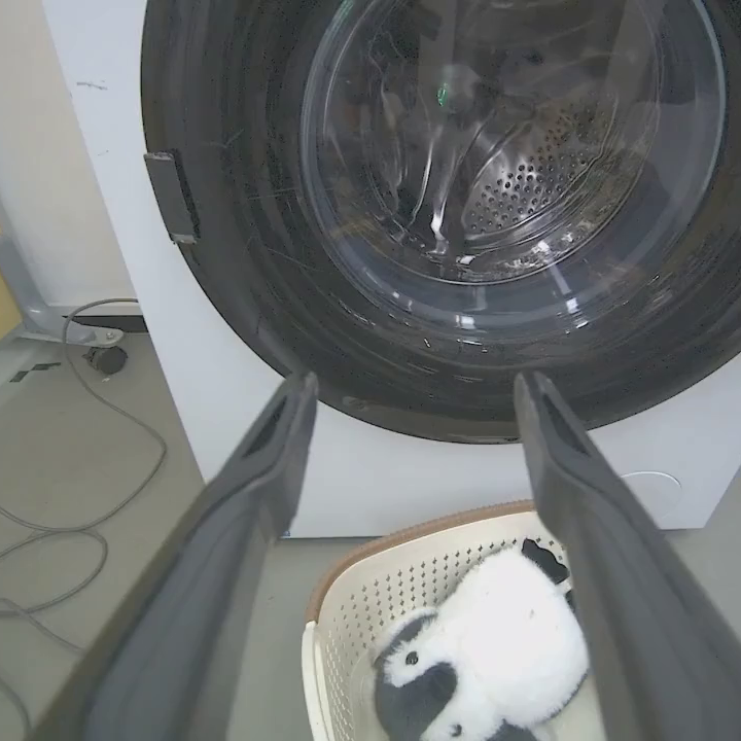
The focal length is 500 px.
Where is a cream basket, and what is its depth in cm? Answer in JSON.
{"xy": [396, 574], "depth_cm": 51.2}
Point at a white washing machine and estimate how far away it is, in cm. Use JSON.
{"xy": [447, 191], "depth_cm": 42.2}
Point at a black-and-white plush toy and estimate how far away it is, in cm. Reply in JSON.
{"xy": [484, 657], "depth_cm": 43.9}
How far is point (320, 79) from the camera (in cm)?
34.8
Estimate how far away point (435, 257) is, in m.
0.450
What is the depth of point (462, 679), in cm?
43.6
